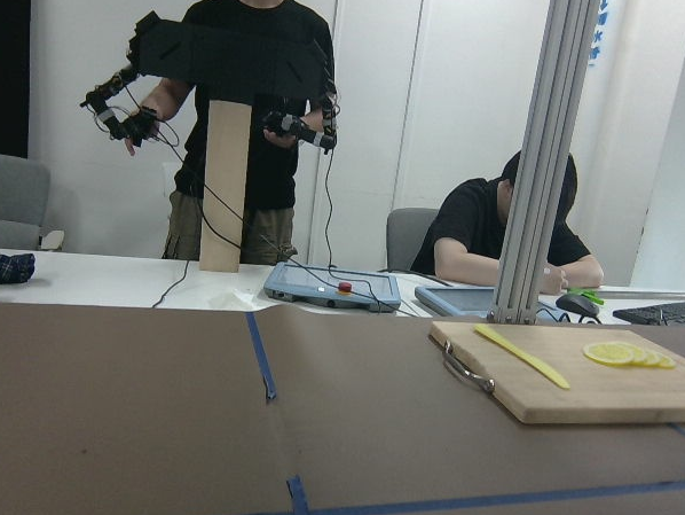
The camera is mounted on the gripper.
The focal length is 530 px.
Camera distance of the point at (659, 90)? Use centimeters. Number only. 236.6
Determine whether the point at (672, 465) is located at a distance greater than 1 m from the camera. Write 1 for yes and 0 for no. 0
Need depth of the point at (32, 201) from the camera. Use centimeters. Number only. 208.6
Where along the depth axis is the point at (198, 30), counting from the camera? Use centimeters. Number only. 116.4
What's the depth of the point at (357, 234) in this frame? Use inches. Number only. 109.2
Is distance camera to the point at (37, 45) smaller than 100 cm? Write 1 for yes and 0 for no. 0
